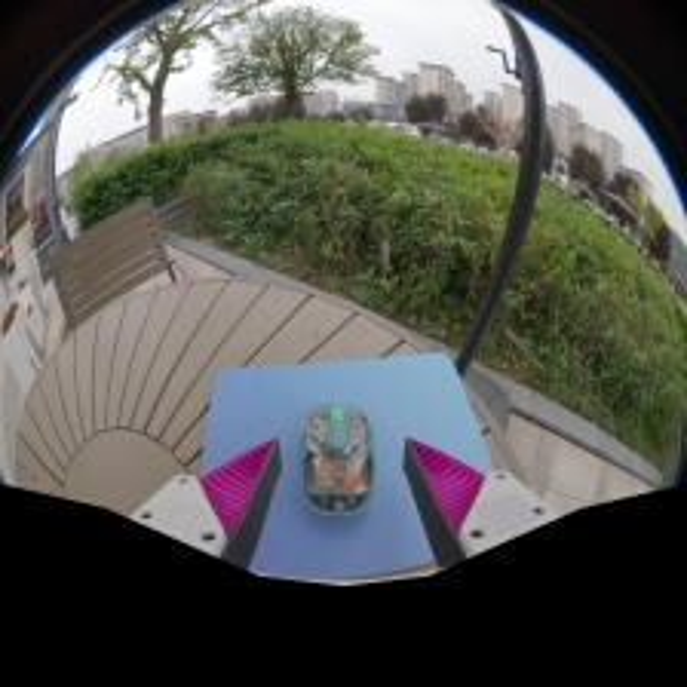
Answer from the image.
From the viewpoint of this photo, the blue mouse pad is 25 cm away.
